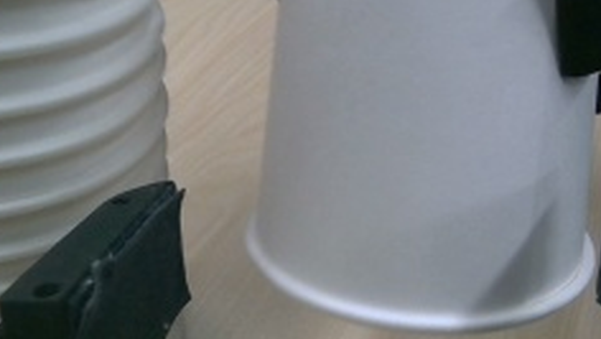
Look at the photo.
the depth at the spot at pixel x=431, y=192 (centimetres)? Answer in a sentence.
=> It's 10.3 cm away.
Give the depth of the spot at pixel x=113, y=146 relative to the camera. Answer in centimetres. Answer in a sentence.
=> It's roughly 13.3 cm from the lens.
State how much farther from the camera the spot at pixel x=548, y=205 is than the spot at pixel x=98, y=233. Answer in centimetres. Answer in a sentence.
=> The gap is 2.8 cm.
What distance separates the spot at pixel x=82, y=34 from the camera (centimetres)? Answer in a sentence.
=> It's 11.1 cm away.
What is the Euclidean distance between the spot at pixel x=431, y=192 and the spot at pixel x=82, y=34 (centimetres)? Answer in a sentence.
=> I get 7.5 cm.
